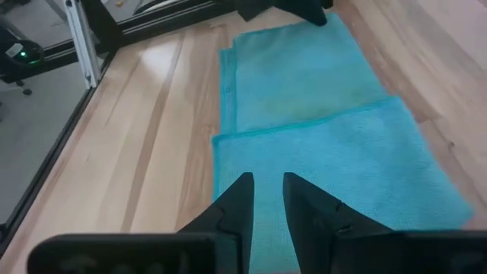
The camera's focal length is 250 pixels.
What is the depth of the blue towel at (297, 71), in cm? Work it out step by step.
Actual size ~ 15.6 cm
Edge pixels: (221, 89), (363, 57)
Apparent size = sqrt((363 - 221)**2 + (89 - 57)**2) = 146 px
Distance = focal length * actual size / apparent size = 250 * 15.6 / 146 = 26.7 cm
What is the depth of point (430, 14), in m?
0.262
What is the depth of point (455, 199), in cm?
15.2
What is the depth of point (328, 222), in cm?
6.7
